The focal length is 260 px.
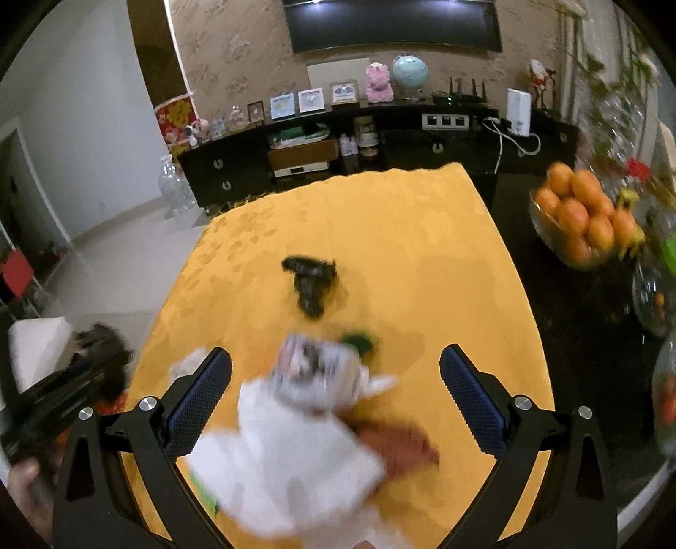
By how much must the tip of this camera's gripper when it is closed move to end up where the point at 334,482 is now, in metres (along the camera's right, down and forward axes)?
(-0.002, 0.074, -0.020)

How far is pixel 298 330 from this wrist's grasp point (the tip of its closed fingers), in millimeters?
163

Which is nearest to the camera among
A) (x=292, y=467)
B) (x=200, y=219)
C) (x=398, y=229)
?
(x=292, y=467)

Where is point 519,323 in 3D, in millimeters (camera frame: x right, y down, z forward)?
(197, 49, 228)

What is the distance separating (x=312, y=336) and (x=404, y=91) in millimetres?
1308

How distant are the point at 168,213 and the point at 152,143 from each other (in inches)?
23.77

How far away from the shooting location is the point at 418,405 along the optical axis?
20.3 cm

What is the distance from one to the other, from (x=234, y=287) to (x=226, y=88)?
159.6 cm

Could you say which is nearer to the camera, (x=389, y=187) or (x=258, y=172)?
(x=389, y=187)

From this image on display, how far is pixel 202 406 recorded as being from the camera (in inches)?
3.01

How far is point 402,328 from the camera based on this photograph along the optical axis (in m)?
0.264

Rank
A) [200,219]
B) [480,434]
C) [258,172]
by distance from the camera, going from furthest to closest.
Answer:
[200,219] → [258,172] → [480,434]

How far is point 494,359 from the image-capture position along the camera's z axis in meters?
0.214

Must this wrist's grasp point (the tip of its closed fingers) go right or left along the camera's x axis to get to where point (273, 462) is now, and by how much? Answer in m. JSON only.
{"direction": "left", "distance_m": 0.042}

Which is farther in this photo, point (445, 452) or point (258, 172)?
point (258, 172)

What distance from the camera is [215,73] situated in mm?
1135

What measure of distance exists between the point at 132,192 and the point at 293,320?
2.437 metres

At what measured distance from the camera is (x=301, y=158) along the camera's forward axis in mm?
1234

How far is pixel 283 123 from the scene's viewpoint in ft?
3.472

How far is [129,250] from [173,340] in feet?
5.603

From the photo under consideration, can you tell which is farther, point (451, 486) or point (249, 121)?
point (249, 121)

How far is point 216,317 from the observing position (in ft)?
1.040

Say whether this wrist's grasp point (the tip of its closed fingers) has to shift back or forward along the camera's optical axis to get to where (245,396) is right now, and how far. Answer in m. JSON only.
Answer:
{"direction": "forward", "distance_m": 0.062}

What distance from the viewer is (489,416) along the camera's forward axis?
6.3 cm

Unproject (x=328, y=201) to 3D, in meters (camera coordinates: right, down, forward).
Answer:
(-0.014, -0.143, 0.475)

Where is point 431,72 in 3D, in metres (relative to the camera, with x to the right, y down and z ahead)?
(0.567, -1.228, 1.123)

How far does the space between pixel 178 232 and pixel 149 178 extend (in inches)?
33.21
